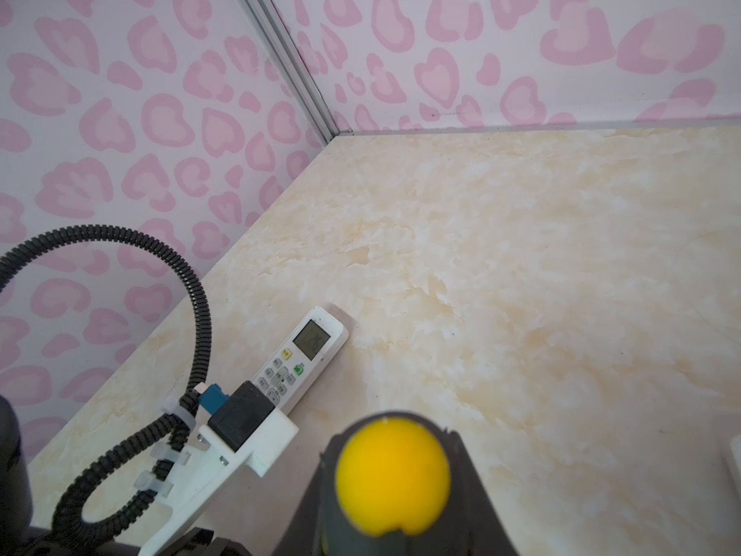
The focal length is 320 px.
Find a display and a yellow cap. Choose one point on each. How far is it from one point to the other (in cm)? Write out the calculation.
Display: at (313, 336), depth ≈ 30.9 cm
Yellow cap: at (405, 491), depth ≈ 5.9 cm
Gap in the image plane ≈ 8.1 cm
Depth gap = 30.9 - 5.9 = 25.0 cm
Straight-line distance = √(gap in the image plane² + depth gap²) = √(8.1² + 25.0²) = 26.3 cm
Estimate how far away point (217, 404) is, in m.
0.189
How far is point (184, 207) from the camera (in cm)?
53.9
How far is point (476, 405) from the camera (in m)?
0.225
